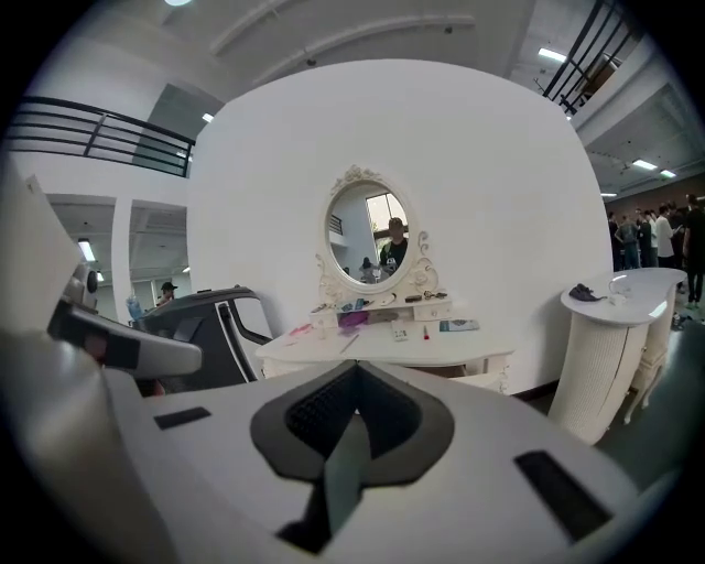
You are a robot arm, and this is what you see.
Please tell me the depth of point (x=446, y=230) as seen from the camera. Answer: 72.4 centimetres
Out of point (x=289, y=367) and point (x=245, y=282), which one is the farther away? Answer: Point (x=245, y=282)
Determine whether point (x=263, y=269) is positioned farther from the camera than point (x=447, y=283). Answer: Yep
For my depth test, please say which of point (x=256, y=141) and point (x=509, y=310) is the farther object. Answer: Point (x=256, y=141)
Next, the distance between point (x=263, y=269) and point (x=446, y=230). Answer: 115.2 centimetres
If you stretched a string from point (x=509, y=310) straight to point (x=289, y=367), how long would it be? Answer: 105.6 centimetres
